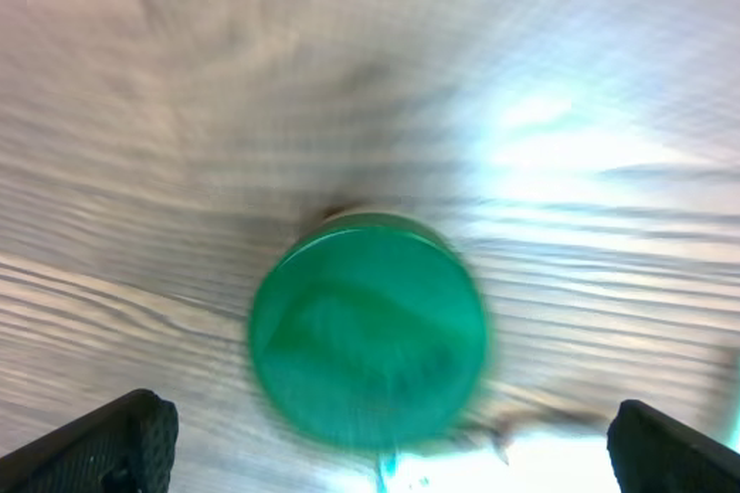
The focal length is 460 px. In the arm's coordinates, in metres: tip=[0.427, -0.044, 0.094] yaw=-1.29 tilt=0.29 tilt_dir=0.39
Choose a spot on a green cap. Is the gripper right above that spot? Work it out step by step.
Green cap: pixel (369, 323)
Where the gripper would land: (390, 374)
Gap right in the picture ≈ -0.006 m
Gap up in the picture ≈ 0.013 m
Picture right, in the arm's axes = (cos(yaw), sin(yaw)) = (cos(-1.29), sin(-1.29)) = (0.277, -0.961)
Picture up, in the arm's axes = (-sin(yaw), cos(yaw)) = (0.961, 0.277)
Move = gap right × picture right + gap up × picture up = -0.006 × (0.277, -0.961) + 0.013 × (0.961, 0.277) = (0.011, 0.009) m
Goal = tip + move = (0.427, -0.044) + (0.011, 0.009) = (0.438, -0.035) m
Distance to move = √(0.011² + 0.009²) = 0.014 m
Lined up (within 0.02 m)? 0.014 < 0.02, so yes
